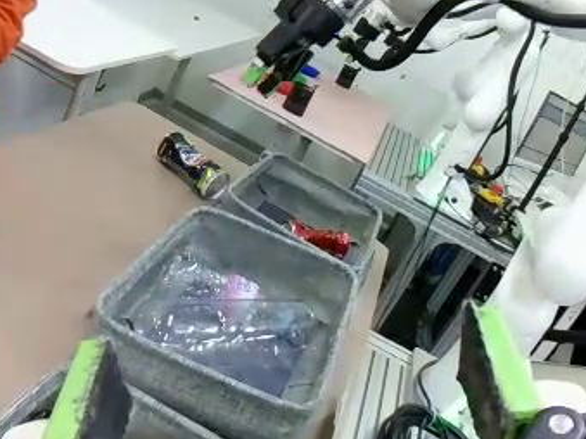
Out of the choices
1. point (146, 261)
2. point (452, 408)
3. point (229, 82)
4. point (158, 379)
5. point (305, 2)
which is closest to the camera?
point (158, 379)

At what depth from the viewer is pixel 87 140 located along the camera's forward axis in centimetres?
97.8

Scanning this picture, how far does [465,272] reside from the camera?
2.301m

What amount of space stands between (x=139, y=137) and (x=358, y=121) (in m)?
1.520

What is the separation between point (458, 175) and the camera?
2.180 metres

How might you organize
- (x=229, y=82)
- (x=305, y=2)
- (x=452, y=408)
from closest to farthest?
(x=305, y=2)
(x=452, y=408)
(x=229, y=82)

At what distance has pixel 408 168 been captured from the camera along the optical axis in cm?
220.0

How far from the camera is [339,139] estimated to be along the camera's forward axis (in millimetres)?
2144

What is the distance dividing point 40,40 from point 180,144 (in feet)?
1.842

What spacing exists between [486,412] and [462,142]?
2.006 meters

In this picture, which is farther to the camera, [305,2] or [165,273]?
[305,2]

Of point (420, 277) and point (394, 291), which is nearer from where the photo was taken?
point (394, 291)

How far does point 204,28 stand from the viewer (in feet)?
7.984

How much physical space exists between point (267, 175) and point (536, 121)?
1789 mm

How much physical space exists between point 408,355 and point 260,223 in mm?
478

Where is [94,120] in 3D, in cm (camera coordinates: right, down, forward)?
(-34.9, -17.2, 105.2)

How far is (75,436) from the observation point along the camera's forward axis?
10.6 centimetres

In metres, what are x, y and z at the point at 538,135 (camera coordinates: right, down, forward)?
(1.045, -0.342, 2.506)

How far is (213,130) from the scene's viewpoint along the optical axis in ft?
12.232

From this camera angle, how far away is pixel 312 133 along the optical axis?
208.3cm

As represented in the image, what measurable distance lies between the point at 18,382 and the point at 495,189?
6.504 ft

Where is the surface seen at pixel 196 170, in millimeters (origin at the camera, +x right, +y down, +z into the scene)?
(-156, -79, 1004)
